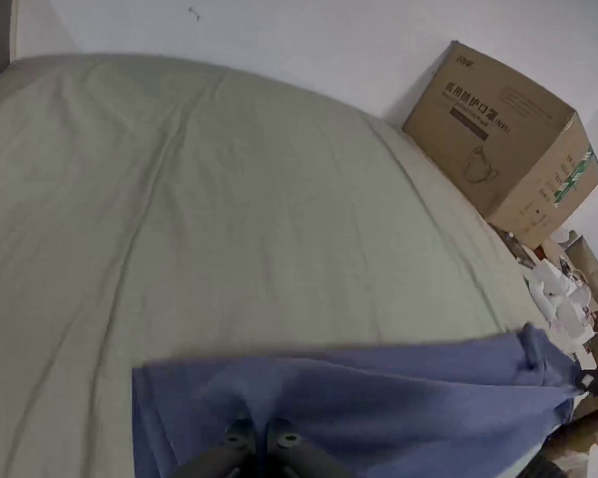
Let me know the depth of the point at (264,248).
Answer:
299 millimeters
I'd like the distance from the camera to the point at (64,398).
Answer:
125 millimeters
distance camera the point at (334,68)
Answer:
1006 millimeters
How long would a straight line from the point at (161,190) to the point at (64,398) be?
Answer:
232 millimeters
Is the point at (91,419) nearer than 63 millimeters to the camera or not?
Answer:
No
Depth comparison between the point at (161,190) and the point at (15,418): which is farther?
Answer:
The point at (161,190)
